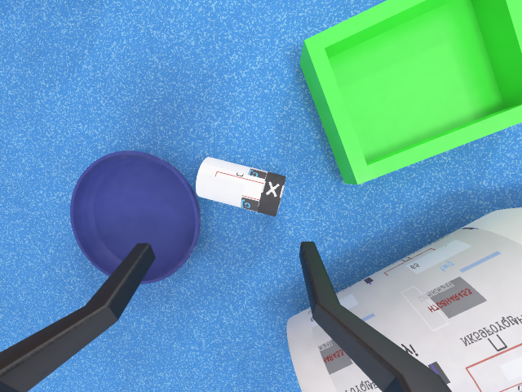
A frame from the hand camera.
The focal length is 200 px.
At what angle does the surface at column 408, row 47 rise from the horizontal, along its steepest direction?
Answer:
0 degrees
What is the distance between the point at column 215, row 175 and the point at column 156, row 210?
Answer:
0.061m
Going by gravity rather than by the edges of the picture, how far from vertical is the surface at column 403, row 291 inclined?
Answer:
20 degrees
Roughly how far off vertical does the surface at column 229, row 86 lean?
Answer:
90 degrees
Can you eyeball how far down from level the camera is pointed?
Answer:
83 degrees
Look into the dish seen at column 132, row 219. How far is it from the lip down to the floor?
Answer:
0.012m
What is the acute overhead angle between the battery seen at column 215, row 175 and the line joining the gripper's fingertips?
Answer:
15 degrees
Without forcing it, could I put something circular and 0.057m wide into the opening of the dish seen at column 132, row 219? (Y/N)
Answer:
Y
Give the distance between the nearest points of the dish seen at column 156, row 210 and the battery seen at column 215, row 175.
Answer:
0.004m
